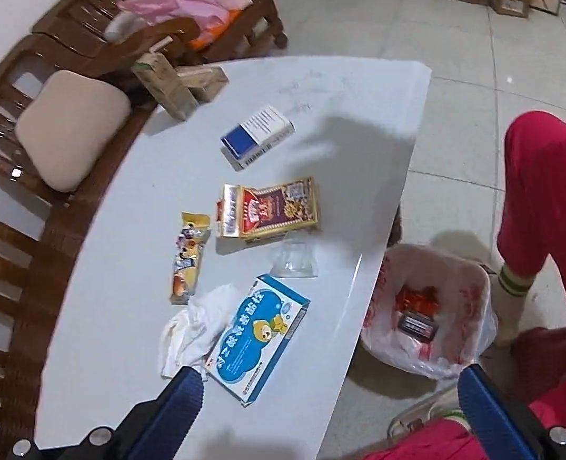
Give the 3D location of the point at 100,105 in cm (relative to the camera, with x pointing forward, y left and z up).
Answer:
(97.2, 66.3, 46.5)

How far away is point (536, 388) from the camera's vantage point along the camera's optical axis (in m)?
0.382

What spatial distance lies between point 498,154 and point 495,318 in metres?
0.620

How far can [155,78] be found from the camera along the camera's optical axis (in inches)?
17.07

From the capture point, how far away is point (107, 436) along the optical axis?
6.3cm

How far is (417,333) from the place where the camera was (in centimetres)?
69.1

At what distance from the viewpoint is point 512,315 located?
1.824 ft

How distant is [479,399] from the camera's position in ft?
0.249

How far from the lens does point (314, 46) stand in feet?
4.553

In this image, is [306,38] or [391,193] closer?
[391,193]

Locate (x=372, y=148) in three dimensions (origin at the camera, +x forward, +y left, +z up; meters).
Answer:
(0.368, -0.103, 0.100)

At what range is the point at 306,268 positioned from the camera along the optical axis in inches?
12.96

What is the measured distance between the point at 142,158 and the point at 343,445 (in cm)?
77.1

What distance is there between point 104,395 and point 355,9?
194.6cm

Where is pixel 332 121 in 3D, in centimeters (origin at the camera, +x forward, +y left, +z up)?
(40.6, -6.1, 14.4)

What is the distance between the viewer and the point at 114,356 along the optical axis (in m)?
0.372

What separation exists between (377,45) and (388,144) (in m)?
1.197

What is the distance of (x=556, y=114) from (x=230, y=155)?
119.6 cm

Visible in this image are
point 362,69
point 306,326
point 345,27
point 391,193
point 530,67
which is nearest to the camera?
point 306,326

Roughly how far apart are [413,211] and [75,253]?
104.8 centimetres

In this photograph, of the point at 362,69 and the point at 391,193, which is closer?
the point at 391,193

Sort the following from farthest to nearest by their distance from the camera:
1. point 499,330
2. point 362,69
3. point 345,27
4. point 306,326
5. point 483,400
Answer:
1. point 345,27
2. point 499,330
3. point 362,69
4. point 306,326
5. point 483,400

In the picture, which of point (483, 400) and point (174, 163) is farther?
point (174, 163)
